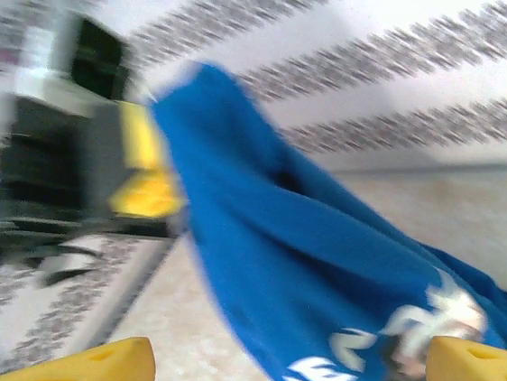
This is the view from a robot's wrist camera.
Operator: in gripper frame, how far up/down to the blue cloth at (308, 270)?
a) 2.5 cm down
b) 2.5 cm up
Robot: a) 2.5 cm down
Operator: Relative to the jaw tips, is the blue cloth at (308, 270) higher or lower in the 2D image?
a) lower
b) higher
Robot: b) higher
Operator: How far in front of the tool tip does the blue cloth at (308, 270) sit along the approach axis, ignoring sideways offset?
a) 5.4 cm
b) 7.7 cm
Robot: b) 7.7 cm
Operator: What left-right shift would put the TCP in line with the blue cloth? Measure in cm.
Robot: 0.9 cm to the right.
